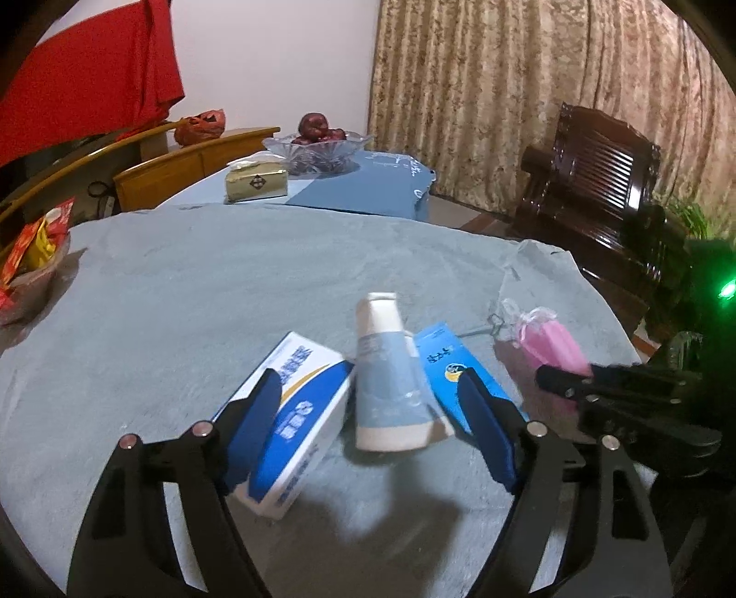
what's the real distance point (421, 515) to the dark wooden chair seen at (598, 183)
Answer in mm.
Looks like 1836mm.
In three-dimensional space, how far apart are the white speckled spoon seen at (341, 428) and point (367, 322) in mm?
I don't see the white speckled spoon anywhere in the frame.
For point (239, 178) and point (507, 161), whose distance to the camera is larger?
Point (507, 161) is the more distant one.
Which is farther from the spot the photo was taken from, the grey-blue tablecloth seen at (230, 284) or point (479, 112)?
The more distant is point (479, 112).
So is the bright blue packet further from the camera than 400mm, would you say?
No
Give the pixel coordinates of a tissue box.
(255, 181)
